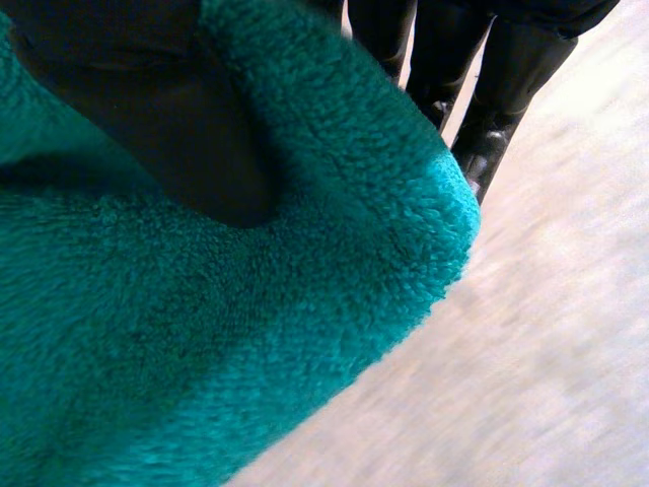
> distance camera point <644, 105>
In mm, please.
630 mm
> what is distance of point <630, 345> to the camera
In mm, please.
558 mm
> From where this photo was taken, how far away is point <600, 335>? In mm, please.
560 mm
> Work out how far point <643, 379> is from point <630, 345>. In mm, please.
47 mm
